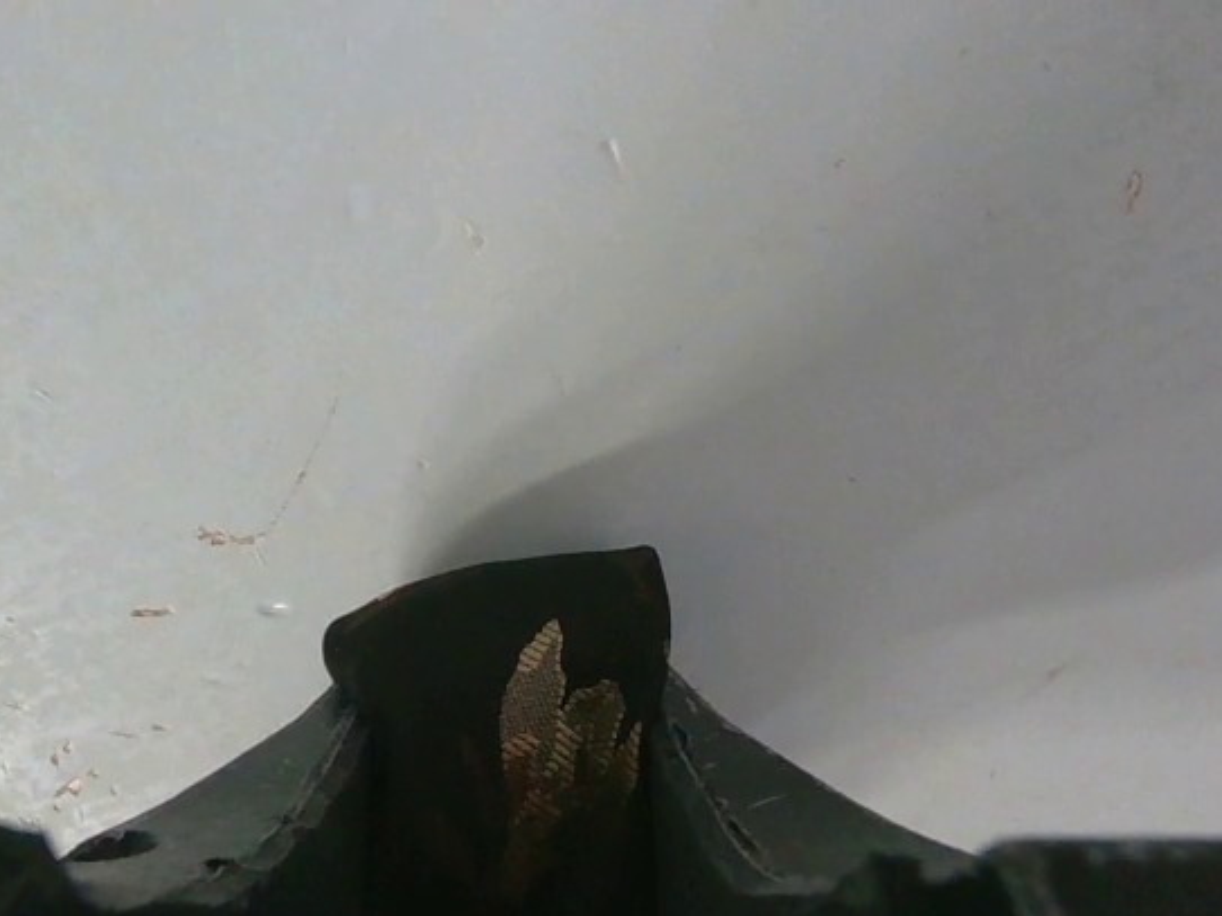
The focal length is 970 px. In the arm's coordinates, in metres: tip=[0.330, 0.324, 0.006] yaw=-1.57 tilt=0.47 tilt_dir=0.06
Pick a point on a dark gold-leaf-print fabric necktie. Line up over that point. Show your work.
Dark gold-leaf-print fabric necktie: pixel (500, 665)
Spot straight below the gripper: (507, 657)
Gap right in the image: about 0.001 m
Gap up in the image: about 0.018 m
Image right, in the arm's axes = (cos(yaw), sin(yaw)) = (cos(-1.57), sin(-1.57)) = (0.001, -1.000)
Image up, in the arm's axes = (-sin(yaw), cos(yaw)) = (1.000, 0.001)
Move = gap right * image right + gap up * image up = 0.001 * (0.001, -1.000) + 0.018 * (1.000, 0.001) = (0.018, -0.001) m
Goal = tip + move = (0.330, 0.324) + (0.018, -0.001) = (0.348, 0.323) m
Length of the move = sqrt(0.018^2 + (-0.001)^2) = 0.018 m
Already lined up (within 0.02 m)? 0.018 < 0.02, so yes
